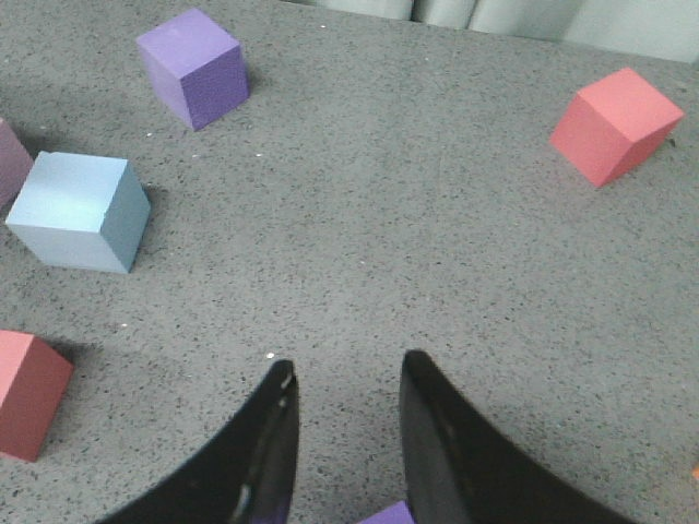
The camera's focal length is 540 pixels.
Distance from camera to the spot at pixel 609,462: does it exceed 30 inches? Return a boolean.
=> False
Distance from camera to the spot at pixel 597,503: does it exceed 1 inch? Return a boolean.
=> True
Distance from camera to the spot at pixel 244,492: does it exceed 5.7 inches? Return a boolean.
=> False
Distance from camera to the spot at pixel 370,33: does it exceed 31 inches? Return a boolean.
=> False
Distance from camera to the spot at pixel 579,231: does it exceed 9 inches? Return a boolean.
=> True
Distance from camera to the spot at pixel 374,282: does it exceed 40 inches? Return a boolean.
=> False
